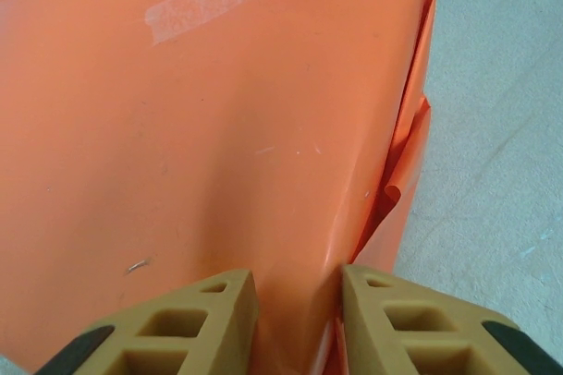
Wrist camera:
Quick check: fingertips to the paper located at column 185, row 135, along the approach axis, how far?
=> 0.03 m ahead.
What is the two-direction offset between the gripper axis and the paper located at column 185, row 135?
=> Shift 0.03 m to the left and 0.03 m up.
